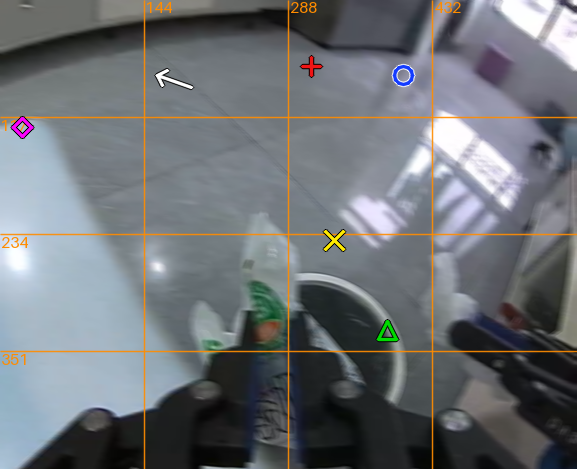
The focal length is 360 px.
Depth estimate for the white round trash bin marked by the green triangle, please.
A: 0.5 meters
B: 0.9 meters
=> A
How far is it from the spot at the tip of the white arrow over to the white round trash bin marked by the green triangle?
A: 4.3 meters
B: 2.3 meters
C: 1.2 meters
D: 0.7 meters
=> C
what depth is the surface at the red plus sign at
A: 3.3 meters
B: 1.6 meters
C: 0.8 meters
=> B
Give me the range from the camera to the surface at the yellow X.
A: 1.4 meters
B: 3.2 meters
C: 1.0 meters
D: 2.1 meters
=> C
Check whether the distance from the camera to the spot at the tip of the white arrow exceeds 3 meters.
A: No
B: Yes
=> A
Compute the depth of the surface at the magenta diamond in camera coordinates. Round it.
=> 0.3 meters
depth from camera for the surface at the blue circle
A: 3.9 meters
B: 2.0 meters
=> B
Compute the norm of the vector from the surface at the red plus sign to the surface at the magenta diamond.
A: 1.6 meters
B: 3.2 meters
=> A
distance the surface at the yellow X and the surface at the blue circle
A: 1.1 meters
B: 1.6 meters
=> B
